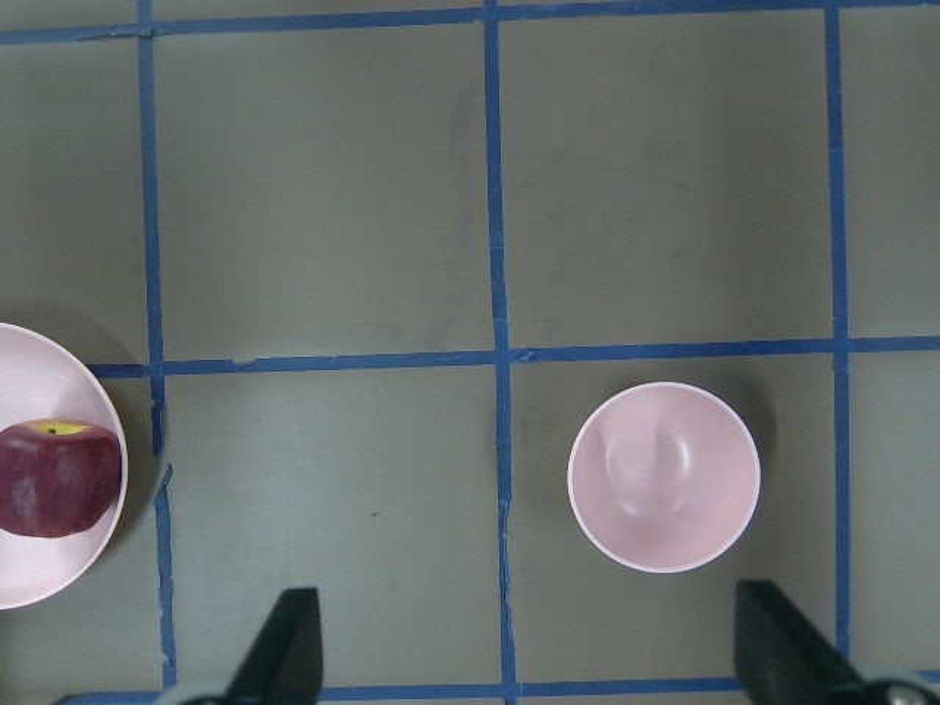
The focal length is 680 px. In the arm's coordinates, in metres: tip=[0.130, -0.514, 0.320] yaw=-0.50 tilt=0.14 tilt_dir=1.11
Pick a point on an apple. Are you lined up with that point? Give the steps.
Apple: pixel (60, 466)
Going straight down, the gripper lands at: (497, 452)
Error right in the picture ≈ -0.263 m
Error up in the picture ≈ 0.004 m
Picture right, in the arm's axes = (cos(yaw), sin(yaw)) = (cos(-0.50), sin(-0.50)) = (0.878, -0.479)
Picture up, in the arm's axes = (-sin(yaw), cos(yaw)) = (0.479, 0.878)
Move = error right * picture right + error up * picture up = -0.263 * (0.878, -0.479) + 0.004 * (0.479, 0.878) = (-0.229, 0.129) m
Target = tip + move = (0.130, -0.514) + (-0.229, 0.129) = (-0.099, -0.385) m
Length of the move = sqrt((-0.229)^2 + 0.129^2) = 0.263 m
Lined up (within 0.02 m)? 0.263 >= 0.02, so no
